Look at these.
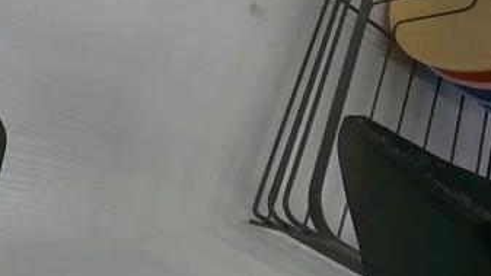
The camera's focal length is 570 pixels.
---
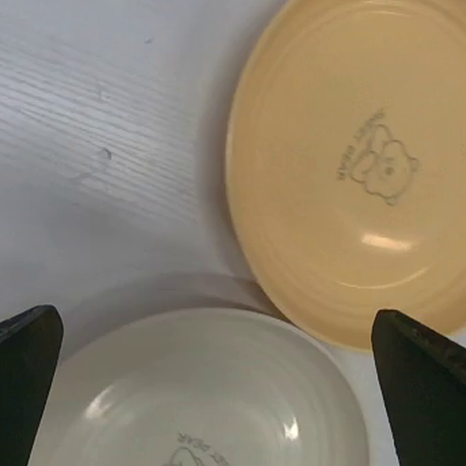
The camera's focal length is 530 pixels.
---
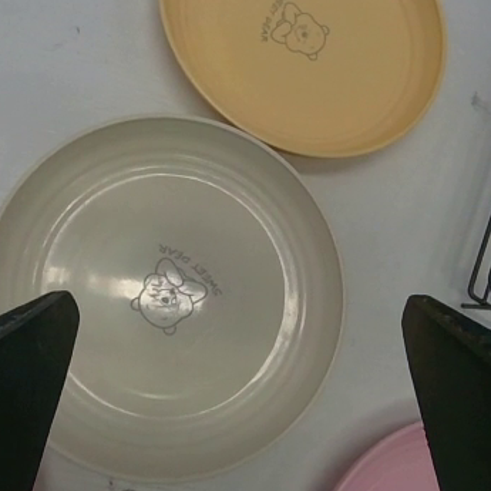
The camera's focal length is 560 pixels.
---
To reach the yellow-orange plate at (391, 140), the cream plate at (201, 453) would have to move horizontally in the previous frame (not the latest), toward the right.
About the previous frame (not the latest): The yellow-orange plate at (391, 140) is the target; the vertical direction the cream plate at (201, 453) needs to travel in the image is up.
